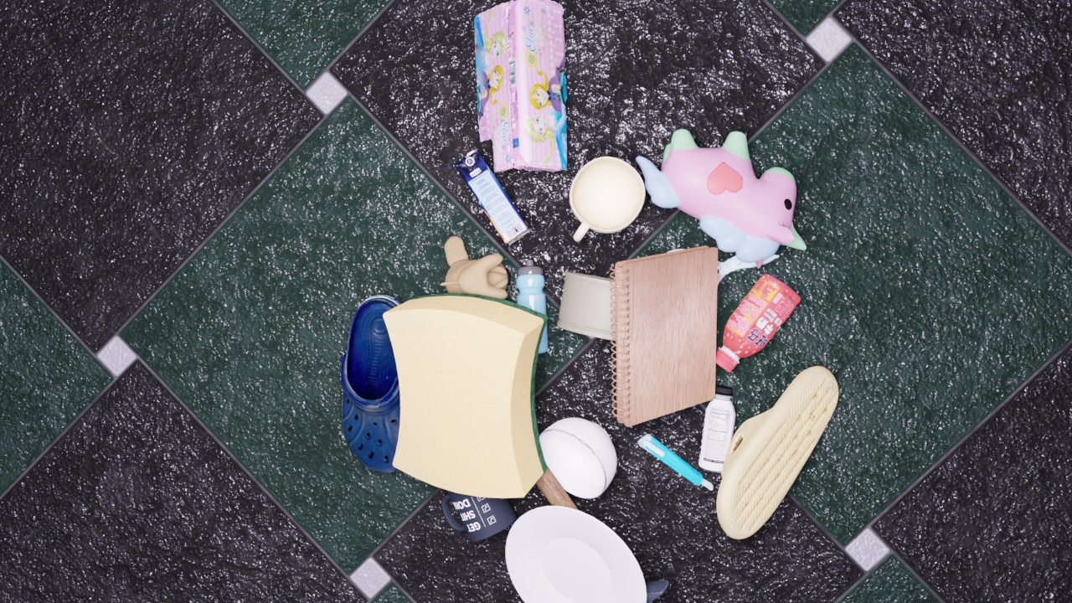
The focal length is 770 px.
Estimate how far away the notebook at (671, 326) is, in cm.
98.5
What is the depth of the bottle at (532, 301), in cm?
107.3
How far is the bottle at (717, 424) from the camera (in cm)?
105.8
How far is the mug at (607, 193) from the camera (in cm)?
103.2
